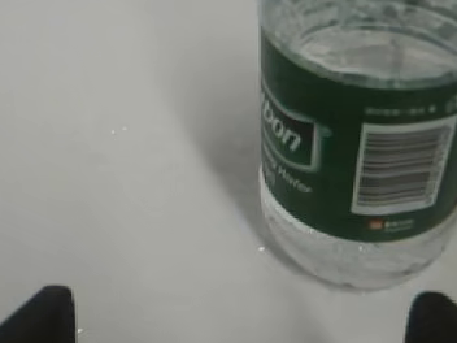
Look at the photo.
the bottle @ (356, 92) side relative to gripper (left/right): right
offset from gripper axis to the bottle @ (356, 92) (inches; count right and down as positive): 0.9, -1.5
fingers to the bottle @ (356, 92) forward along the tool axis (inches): 0.8
